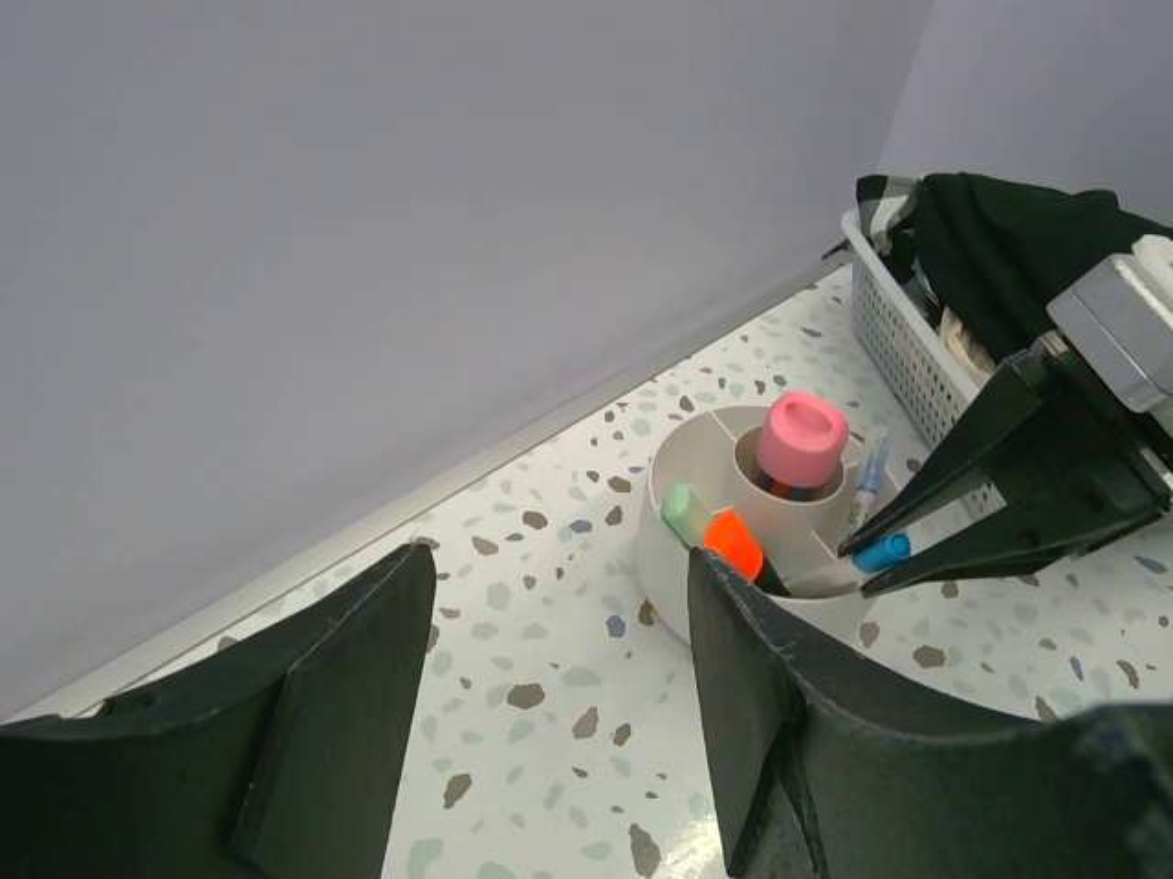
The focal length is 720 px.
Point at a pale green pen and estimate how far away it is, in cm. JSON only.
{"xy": [686, 513], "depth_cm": 35.8}
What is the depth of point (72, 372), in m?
0.33
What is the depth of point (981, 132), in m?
0.71
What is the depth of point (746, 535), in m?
0.35
